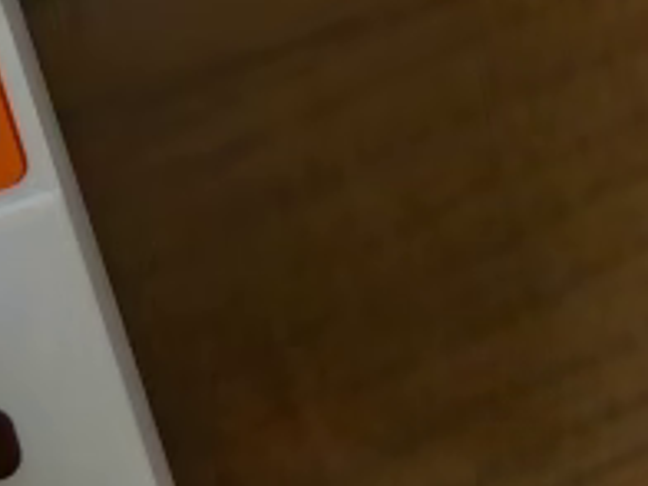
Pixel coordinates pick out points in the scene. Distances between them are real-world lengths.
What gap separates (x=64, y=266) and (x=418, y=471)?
0.150 ft

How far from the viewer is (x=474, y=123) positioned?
12.5cm

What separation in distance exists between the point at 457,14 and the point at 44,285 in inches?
2.17

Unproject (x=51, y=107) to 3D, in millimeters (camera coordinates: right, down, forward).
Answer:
(-30, -15, 118)

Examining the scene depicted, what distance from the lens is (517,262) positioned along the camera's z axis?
124 mm

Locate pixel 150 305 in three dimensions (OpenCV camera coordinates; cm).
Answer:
(-1.9, 0.7, 12.0)

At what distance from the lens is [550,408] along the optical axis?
0.404 feet

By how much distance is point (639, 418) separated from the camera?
0.124m

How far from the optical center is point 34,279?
0.100 metres

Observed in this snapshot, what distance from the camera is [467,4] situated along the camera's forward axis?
0.125 meters

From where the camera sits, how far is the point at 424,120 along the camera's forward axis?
0.407ft

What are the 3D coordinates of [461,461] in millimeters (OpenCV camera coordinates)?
(14, 24, 122)

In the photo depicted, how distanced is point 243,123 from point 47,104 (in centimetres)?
2.2

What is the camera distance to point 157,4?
12.2cm

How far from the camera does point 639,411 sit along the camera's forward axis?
12.4 cm

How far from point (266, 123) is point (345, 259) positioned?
0.017 metres
